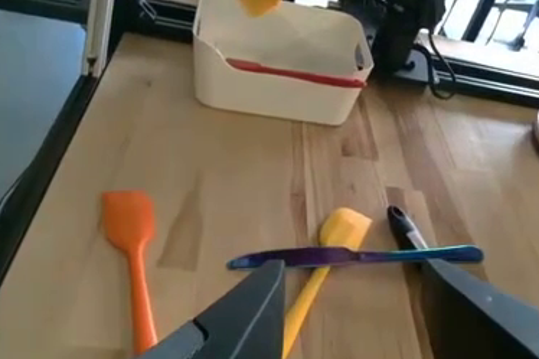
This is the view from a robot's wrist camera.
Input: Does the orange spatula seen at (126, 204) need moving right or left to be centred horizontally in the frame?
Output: right
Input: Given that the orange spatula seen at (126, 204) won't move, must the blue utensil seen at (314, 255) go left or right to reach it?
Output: left
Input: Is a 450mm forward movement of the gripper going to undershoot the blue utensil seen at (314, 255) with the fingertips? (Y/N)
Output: N
